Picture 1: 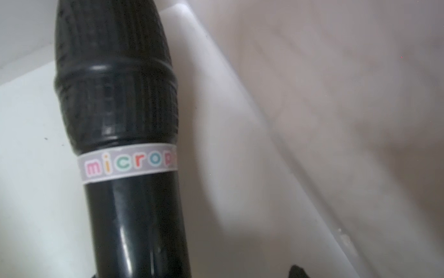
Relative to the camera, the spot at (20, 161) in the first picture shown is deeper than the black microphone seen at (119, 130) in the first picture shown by 3.0 centimetres.
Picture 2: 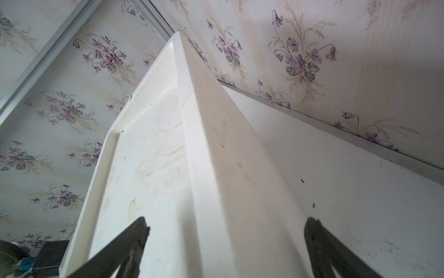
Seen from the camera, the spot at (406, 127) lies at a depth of 22.3 centimetres.
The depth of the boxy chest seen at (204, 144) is 8.3 centimetres.
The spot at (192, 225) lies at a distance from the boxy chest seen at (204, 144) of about 6.7 centimetres.
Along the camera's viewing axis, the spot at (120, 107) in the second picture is 64.1 centimetres out.
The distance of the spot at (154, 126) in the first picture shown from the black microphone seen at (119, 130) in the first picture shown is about 1.3 centimetres.
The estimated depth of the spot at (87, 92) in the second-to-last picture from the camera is 7.2 centimetres.
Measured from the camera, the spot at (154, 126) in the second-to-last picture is 7.9 centimetres away.
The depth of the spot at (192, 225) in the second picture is 11.5 centimetres.
